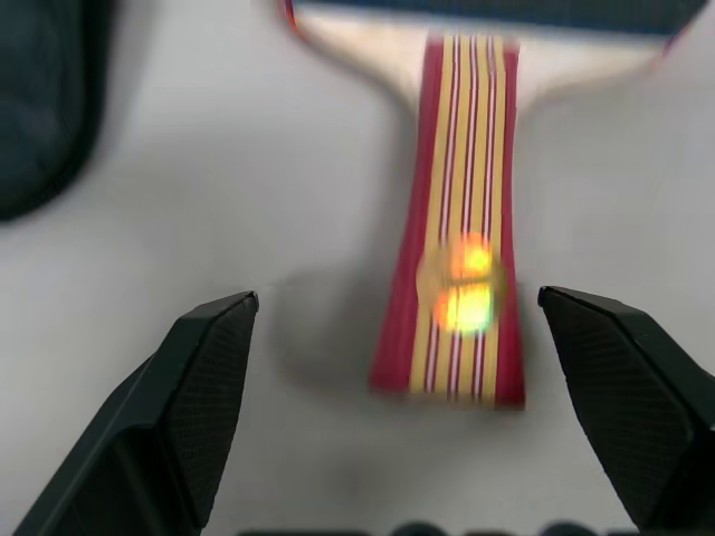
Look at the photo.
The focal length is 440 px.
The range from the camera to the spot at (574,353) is 8.7 cm.
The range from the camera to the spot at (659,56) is 13.7 cm.
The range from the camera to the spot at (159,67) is 14.3 cm.
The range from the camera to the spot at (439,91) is 12.0 cm.
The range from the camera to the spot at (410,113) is 13.3 cm.
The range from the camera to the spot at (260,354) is 11.0 cm.
